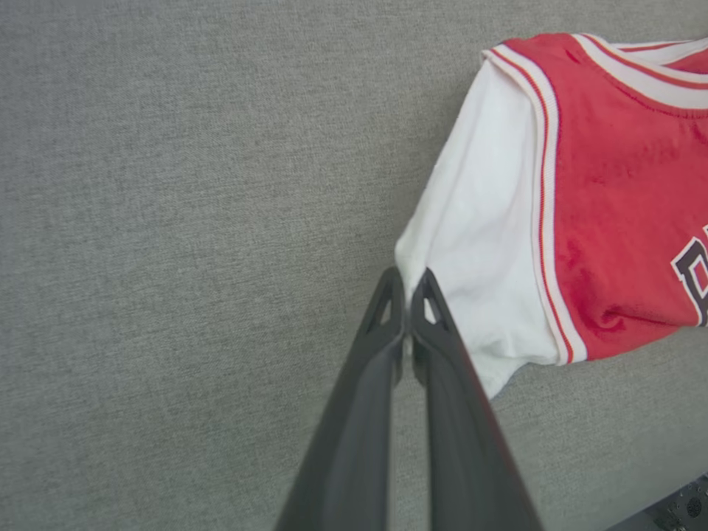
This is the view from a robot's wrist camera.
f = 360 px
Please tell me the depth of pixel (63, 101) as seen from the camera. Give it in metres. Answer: 0.166m
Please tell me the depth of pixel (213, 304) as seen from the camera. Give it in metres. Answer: 0.164m
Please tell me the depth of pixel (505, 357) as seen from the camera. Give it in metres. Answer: 0.166m
